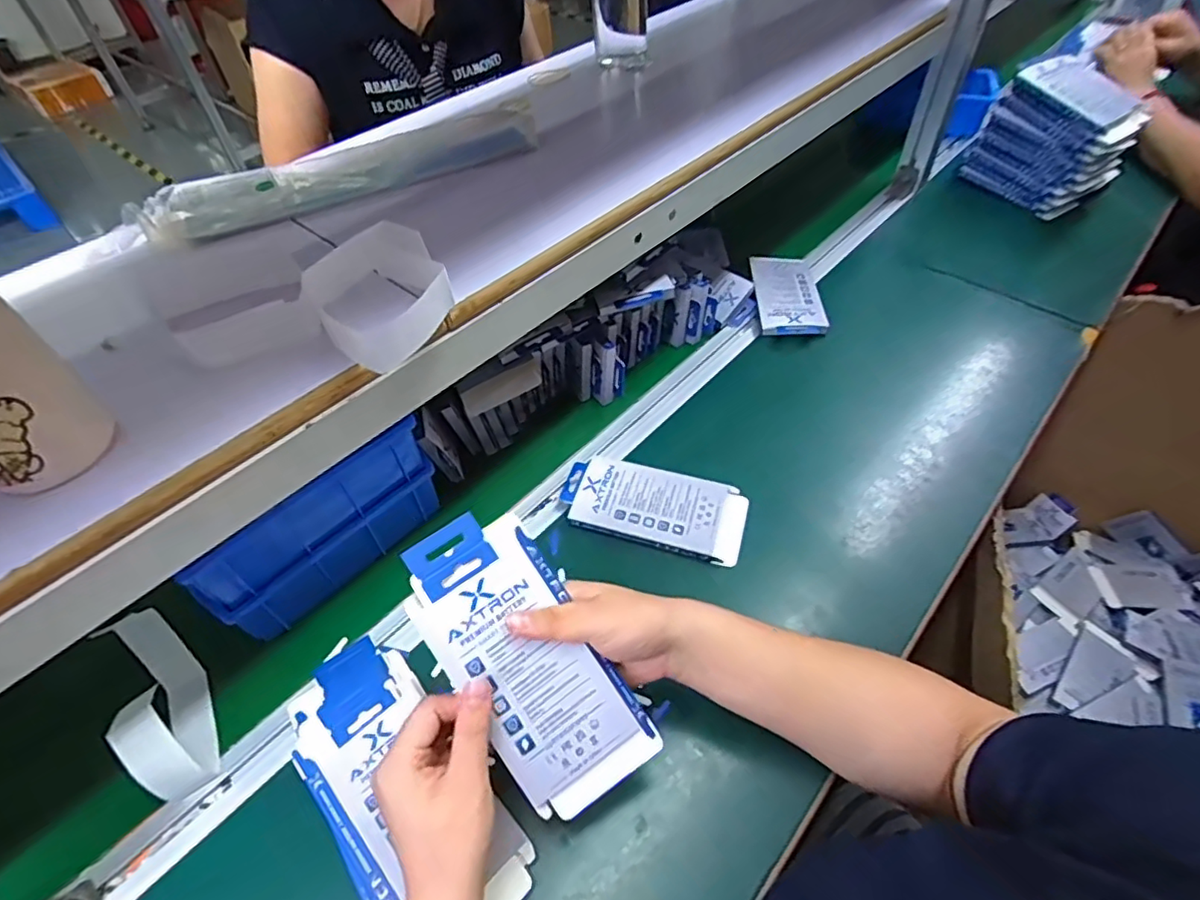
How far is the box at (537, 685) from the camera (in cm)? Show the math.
Endpoints: (439, 529), (609, 791)
Real span ~ 19.3 cm
Span in the image = sqrt((609 - 439)**2 + (791 - 529)**2) = 312 px
Focal length ~ 600 px
Depth = focal length * real span / span in the image = 600 * 19.3 / 312 = 37.1 cm
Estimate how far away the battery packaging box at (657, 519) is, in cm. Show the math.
Endpoints: (576, 485), (743, 531)
Real span ~ 16.2 cm
Span in the image = sqrt((743 - 576)**2 + (531 - 485)**2) = 173 px
Depth = focal length * real span / span in the image = 600 * 16.2 / 173 = 56.2 cm
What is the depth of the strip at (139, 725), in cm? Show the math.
Endpoints: (141, 610), (174, 800)
Real span ~ 14.1 cm
Span in the image = sqrt((174 - 141)**2 + (800 - 610)**2) = 193 px
Depth = focal length * real span / span in the image = 600 * 14.1 / 193 = 43.8 cm
